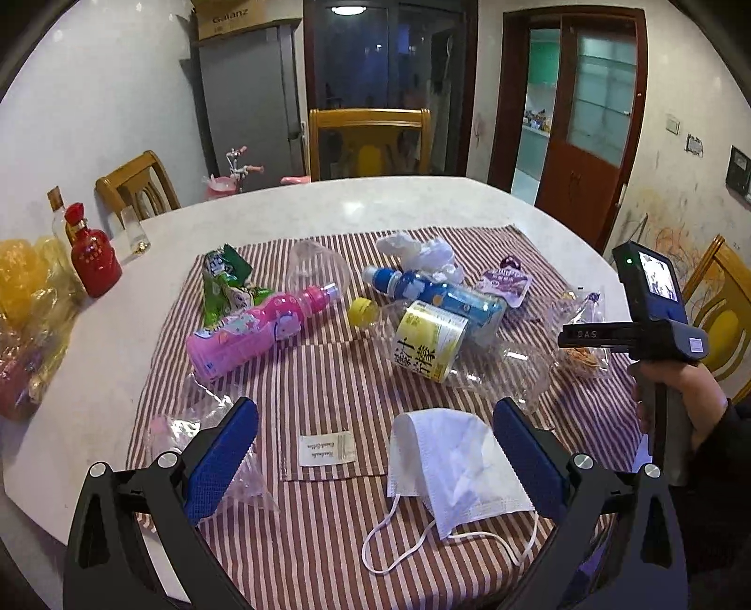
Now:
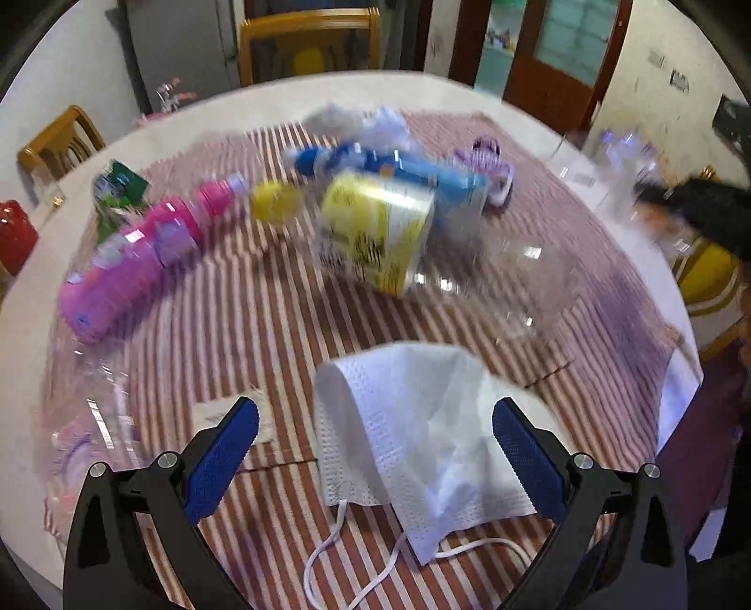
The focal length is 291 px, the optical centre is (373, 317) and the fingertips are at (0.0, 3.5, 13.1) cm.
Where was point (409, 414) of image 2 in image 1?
[441, 447]
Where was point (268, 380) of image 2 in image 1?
[354, 426]
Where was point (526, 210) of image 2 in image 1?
[536, 318]
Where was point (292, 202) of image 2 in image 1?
[374, 314]
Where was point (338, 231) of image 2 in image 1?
[408, 343]
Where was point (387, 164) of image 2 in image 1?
[438, 292]
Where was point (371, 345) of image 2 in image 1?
[420, 409]
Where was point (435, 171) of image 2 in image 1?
[469, 299]
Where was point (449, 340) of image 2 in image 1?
[469, 410]
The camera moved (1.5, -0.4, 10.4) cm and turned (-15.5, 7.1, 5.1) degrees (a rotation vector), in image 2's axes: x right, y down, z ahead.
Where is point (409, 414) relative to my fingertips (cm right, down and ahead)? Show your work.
Same point in image 1: (441, 447)
Lens distortion: too large to triangulate
Depth by eye ≈ 10.7 cm
Right of the camera ≈ 1.4 cm
Down from the camera ≈ 3.7 cm
From the fingertips = (right, down, depth) - fingertips = (1.4, 3.7, 10.7) - (0.0, 3.5, 13.1) = (1.4, 0.2, -2.4) cm
Between the fingers? yes
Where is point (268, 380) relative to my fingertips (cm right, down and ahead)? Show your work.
Same point in image 1: (354, 426)
Lens distortion: too large to triangulate
Depth by eye ≈ 14.9 cm
Right of the camera ≈ -5.8 cm
Down from the camera ≈ 3.5 cm
From the fingertips = (right, down, depth) - fingertips = (-5.8, 3.5, 14.9) - (0.0, 3.5, 13.1) = (-5.8, 0.0, 1.8) cm
Between the fingers? no
